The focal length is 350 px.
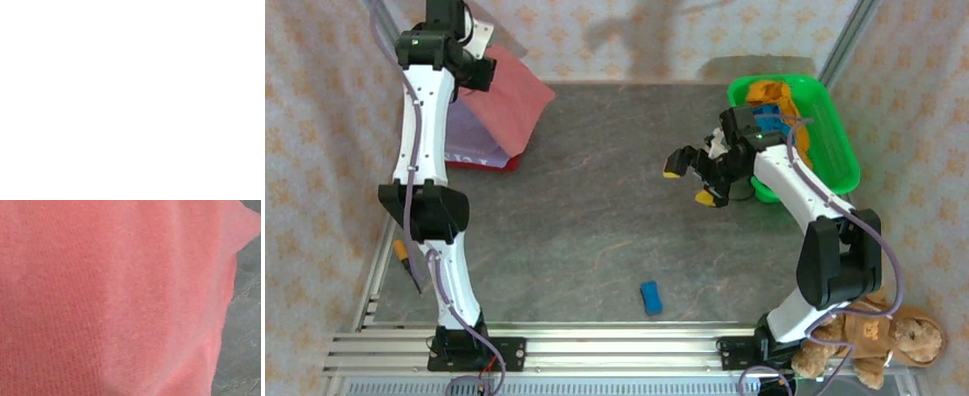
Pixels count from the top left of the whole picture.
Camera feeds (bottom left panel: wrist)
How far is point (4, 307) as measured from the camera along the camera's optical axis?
5.9 cm

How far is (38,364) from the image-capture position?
0.06 metres

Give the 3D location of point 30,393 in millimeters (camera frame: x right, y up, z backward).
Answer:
(-16, -16, -55)

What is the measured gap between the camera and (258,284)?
384 millimetres

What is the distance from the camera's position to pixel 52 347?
0.06m

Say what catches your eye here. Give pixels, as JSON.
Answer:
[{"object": "salmon-pink t-shirt", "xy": [42, 273]}]

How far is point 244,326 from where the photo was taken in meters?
0.38

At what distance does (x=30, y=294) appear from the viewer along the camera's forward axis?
0.06m

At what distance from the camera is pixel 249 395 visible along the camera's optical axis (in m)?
0.36

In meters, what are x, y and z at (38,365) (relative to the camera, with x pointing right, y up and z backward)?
(-0.015, -0.011, -0.058)

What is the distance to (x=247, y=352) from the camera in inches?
14.61
